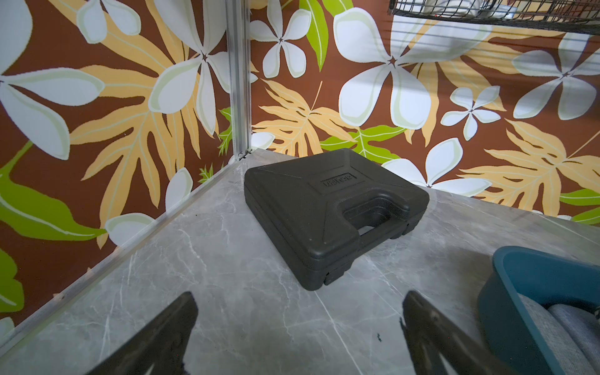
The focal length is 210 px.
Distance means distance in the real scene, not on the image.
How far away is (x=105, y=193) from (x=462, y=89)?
60.1cm

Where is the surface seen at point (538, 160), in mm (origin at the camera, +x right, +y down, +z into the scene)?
(472, -46, 412)

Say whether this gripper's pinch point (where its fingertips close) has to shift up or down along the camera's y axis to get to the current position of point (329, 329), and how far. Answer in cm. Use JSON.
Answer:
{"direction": "down", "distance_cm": 8.6}

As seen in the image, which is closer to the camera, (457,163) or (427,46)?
(427,46)

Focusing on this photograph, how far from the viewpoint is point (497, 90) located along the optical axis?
1.256 feet

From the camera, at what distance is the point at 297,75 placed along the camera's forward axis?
46.8 centimetres

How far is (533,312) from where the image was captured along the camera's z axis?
0.210m

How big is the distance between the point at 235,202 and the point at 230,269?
0.126 m

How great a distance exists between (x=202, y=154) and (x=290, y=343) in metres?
0.372

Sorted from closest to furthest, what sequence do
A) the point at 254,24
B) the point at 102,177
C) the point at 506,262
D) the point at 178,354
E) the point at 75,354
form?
the point at 178,354 < the point at 75,354 < the point at 506,262 < the point at 102,177 < the point at 254,24

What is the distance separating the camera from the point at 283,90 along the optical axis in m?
0.492

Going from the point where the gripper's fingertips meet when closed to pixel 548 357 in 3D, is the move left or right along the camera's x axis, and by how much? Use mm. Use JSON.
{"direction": "right", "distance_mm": 170}

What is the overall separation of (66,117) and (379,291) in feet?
1.273

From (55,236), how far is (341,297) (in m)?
0.327

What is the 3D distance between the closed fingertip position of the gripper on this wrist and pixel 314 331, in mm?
143

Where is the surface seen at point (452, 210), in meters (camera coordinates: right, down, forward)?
(0.298, 0.045, 0.407)

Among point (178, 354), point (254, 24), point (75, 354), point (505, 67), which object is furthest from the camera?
point (254, 24)

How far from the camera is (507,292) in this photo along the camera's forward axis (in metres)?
0.184

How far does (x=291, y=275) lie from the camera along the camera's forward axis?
0.257m

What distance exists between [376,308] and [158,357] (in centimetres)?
22.3

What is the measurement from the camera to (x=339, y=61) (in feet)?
1.418

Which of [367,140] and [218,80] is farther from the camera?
[367,140]

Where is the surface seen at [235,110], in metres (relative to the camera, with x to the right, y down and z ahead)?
(-0.153, -0.169, 0.509)

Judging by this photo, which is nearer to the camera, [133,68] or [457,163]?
[133,68]

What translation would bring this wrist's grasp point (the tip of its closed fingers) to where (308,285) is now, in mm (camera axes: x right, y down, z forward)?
(11, 52, 135)

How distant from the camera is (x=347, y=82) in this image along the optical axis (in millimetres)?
447

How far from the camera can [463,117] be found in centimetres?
41.6
